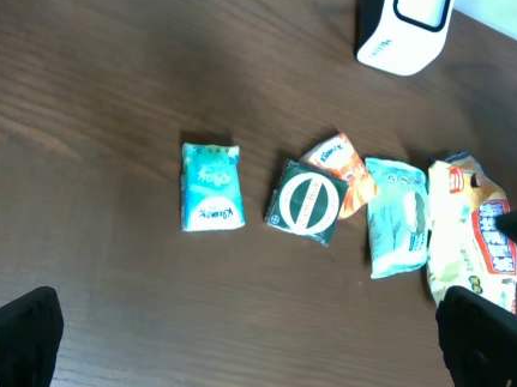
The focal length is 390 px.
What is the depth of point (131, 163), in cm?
34.6
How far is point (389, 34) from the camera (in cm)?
41.9
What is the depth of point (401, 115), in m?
0.470
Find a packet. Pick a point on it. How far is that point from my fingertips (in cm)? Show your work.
Where the fingertips would meet: at (243, 309), depth ~ 9.5 cm
Packet: at (212, 203), depth ~ 33.0 cm
Ahead = object depth - fingertip depth = 33.0 - 9.5 = 23.5 cm
Right of the fingertips ~ -2.8 cm
Down from the fingertips ~ -0.7 cm
Straight-line distance = sqrt(ahead**2 + right**2 + down**2) = sqrt(23.5**2 + (-2.8)**2 + (-0.7)**2) = 23.7 cm
